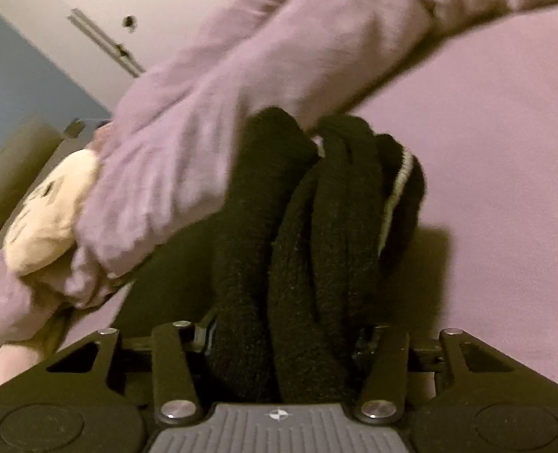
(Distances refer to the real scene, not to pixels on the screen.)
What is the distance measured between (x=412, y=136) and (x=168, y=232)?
35.2cm

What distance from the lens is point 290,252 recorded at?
108mm

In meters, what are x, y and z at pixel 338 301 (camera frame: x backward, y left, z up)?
(-0.099, -0.018, -0.022)

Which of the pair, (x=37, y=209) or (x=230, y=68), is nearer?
(x=230, y=68)

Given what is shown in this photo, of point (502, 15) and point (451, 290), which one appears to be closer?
point (451, 290)

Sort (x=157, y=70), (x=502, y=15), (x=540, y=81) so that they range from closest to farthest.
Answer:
(x=540, y=81)
(x=502, y=15)
(x=157, y=70)

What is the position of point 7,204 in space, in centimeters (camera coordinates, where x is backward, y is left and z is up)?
(-114.4, 120.3, 9.9)

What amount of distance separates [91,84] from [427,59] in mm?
2370

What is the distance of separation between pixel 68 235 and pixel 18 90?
1851 mm

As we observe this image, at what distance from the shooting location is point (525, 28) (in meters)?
0.246

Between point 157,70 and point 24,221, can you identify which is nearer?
point 24,221

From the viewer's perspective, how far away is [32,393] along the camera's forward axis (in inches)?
1.91

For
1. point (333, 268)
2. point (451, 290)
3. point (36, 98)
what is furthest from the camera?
point (36, 98)

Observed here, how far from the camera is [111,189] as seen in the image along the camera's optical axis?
0.515 meters

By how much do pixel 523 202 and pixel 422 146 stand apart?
0.375 ft

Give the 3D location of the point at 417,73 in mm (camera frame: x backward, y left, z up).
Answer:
(-335, -157, 174)

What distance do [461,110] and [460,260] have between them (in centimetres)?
15.1

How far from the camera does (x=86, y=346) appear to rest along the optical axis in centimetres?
7.6

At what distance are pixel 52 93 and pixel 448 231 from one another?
243.7 centimetres

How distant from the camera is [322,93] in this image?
36.5 cm

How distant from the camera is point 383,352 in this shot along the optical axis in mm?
78

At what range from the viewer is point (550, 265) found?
0.145 m

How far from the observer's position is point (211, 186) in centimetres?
43.4
